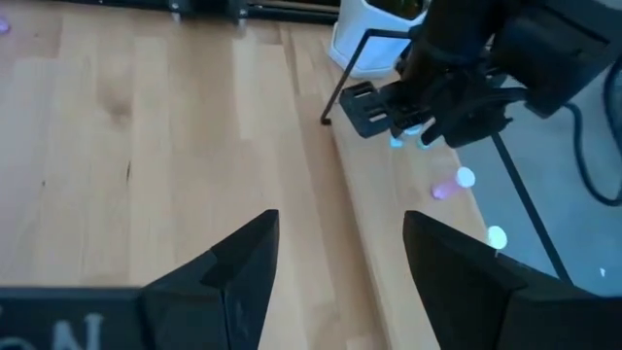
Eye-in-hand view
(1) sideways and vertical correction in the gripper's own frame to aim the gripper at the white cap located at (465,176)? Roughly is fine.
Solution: Right by 7 in and down by 4 in
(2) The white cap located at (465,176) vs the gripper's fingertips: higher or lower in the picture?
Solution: Higher
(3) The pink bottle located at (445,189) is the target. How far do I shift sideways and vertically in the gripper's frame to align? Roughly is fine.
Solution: Right by 7 in and down by 5 in
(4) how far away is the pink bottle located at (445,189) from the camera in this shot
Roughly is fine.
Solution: 17 in
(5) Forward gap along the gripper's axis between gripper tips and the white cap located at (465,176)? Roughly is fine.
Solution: 11 in
